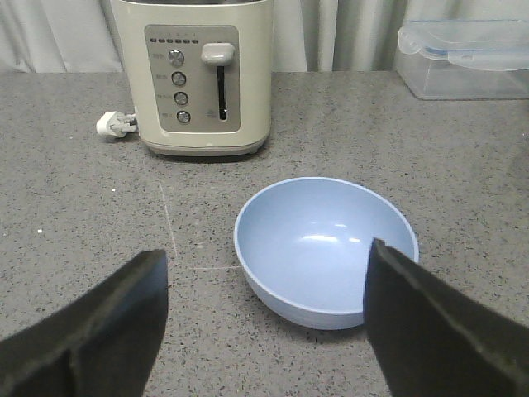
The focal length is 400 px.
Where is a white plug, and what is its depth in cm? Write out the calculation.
Pixel: (116, 124)
Endpoints: (115, 136), (118, 111)
Size in the image = sqrt((118 - 115)**2 + (136 - 111)**2) = 25 px
Real size ~ 3.0 cm
Distance from the camera = focal length * real size / size in the image = 400 * 3.0 / 25 = 48.0 cm
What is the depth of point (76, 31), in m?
0.609
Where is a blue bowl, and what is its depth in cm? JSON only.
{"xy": [303, 235], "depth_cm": 35.8}
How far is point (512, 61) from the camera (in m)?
0.538
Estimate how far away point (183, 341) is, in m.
0.291
